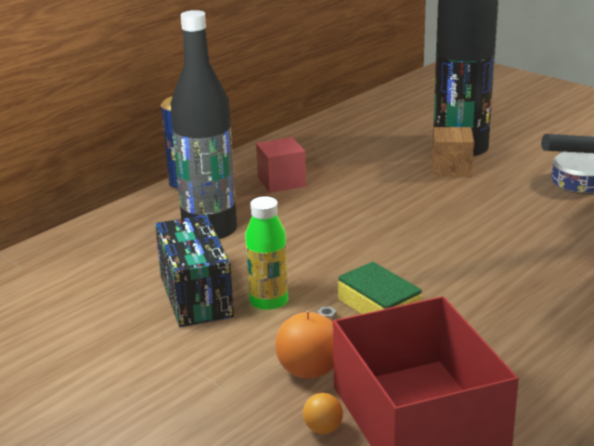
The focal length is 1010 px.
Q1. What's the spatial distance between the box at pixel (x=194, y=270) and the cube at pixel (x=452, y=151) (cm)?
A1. 51.4

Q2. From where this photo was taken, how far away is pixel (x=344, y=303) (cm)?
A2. 122.0

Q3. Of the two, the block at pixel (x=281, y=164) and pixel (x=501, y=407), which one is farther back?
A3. block at pixel (x=281, y=164)

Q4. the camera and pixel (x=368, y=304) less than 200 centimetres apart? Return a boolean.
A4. True

